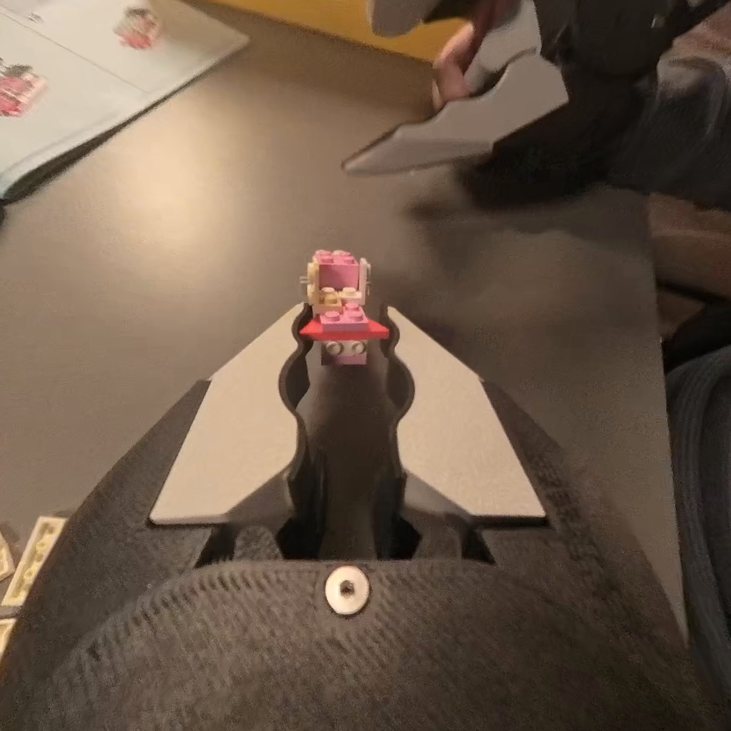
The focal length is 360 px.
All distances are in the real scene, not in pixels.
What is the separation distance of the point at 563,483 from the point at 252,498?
5.9cm

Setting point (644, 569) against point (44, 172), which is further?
point (44, 172)

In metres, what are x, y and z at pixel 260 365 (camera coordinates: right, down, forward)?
(-0.029, 0.000, 0.098)

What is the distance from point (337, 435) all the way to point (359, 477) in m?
0.019

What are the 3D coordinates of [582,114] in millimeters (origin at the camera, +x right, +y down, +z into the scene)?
(97, -113, 158)

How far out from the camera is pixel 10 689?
45 millimetres

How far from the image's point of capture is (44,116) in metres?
0.176

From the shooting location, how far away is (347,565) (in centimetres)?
5.5

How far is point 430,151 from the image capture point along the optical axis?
14.6 centimetres

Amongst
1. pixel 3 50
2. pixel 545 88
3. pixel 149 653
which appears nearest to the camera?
pixel 149 653

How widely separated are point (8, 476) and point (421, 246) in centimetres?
21.0

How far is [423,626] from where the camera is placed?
0.161 ft

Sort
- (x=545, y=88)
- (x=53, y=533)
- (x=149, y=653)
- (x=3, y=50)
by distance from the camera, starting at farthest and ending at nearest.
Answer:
(x=3, y=50) > (x=545, y=88) > (x=53, y=533) > (x=149, y=653)

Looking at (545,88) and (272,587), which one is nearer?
(272,587)

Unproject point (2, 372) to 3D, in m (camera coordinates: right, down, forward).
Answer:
(-0.141, 0.003, 0.133)

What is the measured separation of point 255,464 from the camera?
73 mm

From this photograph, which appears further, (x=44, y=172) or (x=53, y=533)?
(x=44, y=172)

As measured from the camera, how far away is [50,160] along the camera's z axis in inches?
6.52

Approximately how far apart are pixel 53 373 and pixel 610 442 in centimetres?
25.3

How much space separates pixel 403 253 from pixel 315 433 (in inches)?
4.46

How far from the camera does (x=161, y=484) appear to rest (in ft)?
0.223

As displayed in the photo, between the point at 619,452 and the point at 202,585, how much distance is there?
0.659 feet

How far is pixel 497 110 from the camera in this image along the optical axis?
14.7cm
